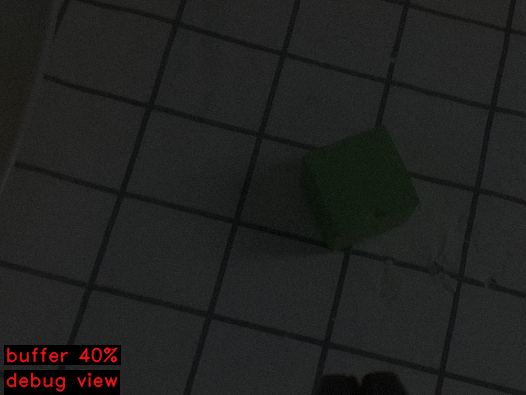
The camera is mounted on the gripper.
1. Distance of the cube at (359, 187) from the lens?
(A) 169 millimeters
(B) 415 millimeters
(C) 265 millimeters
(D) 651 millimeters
(C)
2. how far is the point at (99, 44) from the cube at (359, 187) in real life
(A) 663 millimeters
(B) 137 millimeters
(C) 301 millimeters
(B)
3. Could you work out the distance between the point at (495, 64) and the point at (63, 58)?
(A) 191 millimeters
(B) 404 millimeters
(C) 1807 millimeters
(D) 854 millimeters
(A)
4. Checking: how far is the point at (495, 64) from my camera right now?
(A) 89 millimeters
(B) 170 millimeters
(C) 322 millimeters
(C)
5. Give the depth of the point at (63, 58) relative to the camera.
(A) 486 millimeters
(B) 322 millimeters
(B)
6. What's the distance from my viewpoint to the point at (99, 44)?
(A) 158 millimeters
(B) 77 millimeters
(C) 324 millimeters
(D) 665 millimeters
(C)
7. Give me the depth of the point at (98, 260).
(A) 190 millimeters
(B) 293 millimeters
(B)
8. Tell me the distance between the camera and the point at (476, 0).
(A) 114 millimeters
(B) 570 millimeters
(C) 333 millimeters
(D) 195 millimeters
(C)
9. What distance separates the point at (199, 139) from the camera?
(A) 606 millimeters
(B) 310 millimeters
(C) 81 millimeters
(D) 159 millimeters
(B)
